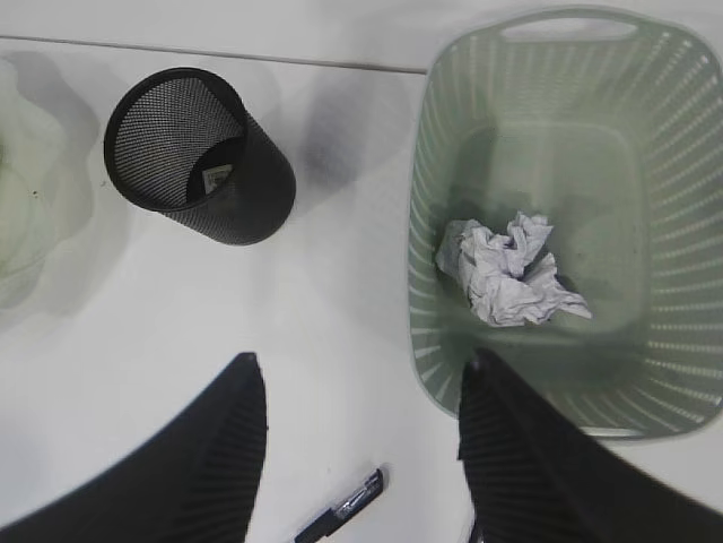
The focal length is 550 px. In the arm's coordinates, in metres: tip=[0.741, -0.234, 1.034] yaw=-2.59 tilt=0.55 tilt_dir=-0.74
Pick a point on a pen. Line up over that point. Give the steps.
Pen: pixel (334, 517)
Going straight down, the gripper lands at: (405, 332)
Error right in the image: about -0.052 m
Error up in the image: about -0.116 m
Image right, in the arm's axes = (cos(yaw), sin(yaw)) = (cos(-2.59), sin(-2.59)) = (-0.852, -0.524)
Image up, in the arm's axes = (-sin(yaw), cos(yaw)) = (0.524, -0.852)
Move = error right * image right + error up * image up = -0.052 * (-0.852, -0.524) + (-0.116) * (0.524, -0.852) = (-0.016, 0.126) m
Goal = tip + move = (0.741, -0.234) + (-0.016, 0.126) = (0.725, -0.108) m
Length of the move = sqrt((-0.016)^2 + 0.126^2) = 0.127 m
Lined up before moving (within 0.02 m)? 0.127 >= 0.02, so no
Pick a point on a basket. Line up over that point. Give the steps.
Basket: pixel (591, 130)
Going straight down, the gripper lands at: (405, 332)
Error right in the image: about 0.115 m
Error up in the image: about 0.126 m
Image right, in the arm's axes = (cos(yaw), sin(yaw)) = (cos(-2.59), sin(-2.59)) = (-0.852, -0.524)
Image up, in the arm's axes = (-sin(yaw), cos(yaw)) = (0.524, -0.852)
Move = error right * image right + error up * image up = 0.115 * (-0.852, -0.524) + 0.126 * (0.524, -0.852) = (-0.032, -0.168) m
Goal = tip + move = (0.741, -0.234) + (-0.032, -0.168) = (0.709, -0.402) m
Length of the move = sqrt((-0.032)^2 + (-0.168)^2) = 0.171 m
Lined up before moving (within 0.02 m)? 0.171 >= 0.02, so no
